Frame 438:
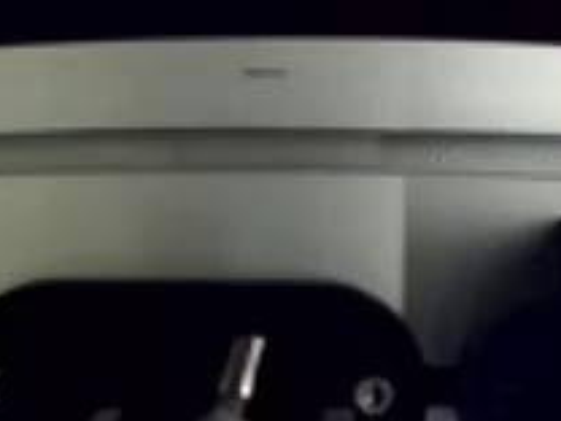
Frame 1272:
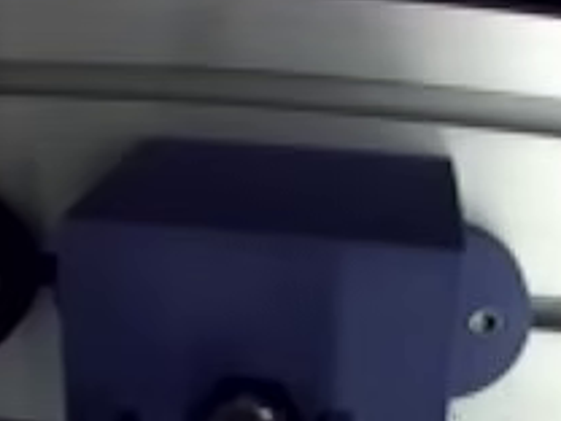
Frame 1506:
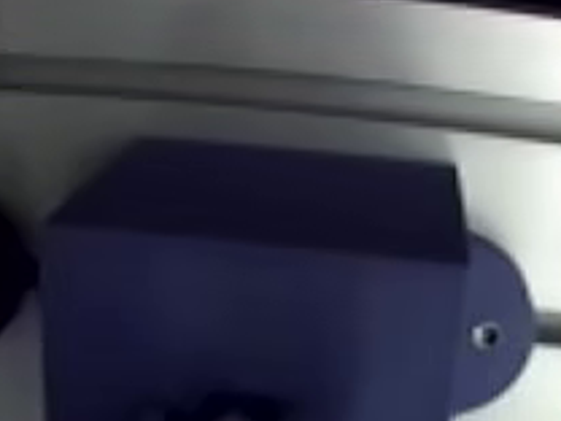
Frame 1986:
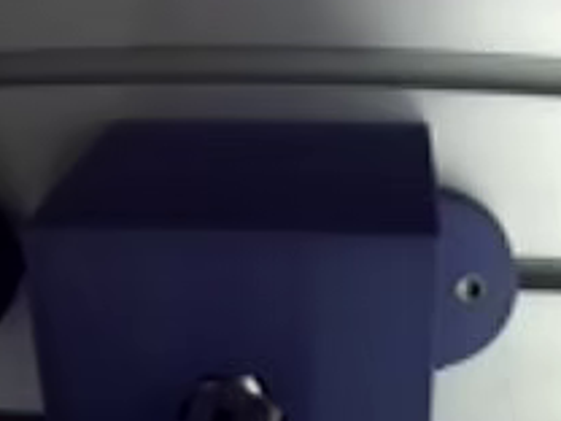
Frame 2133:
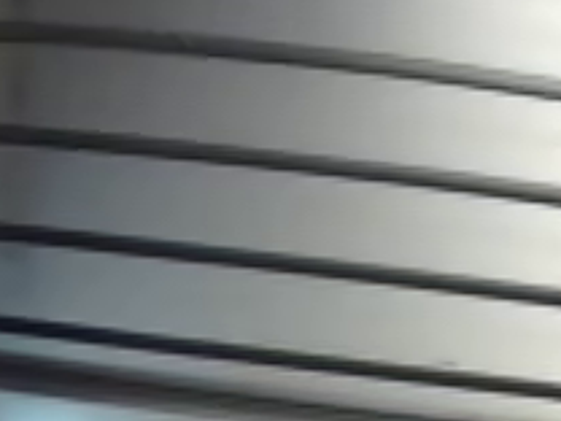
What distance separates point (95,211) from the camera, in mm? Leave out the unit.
498
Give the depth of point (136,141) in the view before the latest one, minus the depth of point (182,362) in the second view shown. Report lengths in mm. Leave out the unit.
34
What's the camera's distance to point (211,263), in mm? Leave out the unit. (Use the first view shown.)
223
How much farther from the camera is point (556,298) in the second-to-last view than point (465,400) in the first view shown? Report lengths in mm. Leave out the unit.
41
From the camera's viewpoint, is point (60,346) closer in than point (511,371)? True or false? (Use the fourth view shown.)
True.
